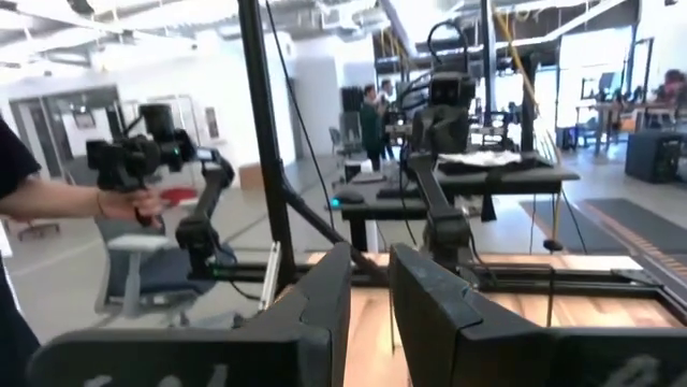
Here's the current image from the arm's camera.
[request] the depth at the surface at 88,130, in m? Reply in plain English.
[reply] 4.79 m, roughly.
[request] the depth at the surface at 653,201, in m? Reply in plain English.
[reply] 3.69 m, roughly.
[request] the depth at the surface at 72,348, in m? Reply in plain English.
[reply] 0.04 m, roughly.
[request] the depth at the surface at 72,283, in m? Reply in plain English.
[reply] 2.88 m, roughly.
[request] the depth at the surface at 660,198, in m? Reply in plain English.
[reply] 3.78 m, roughly.
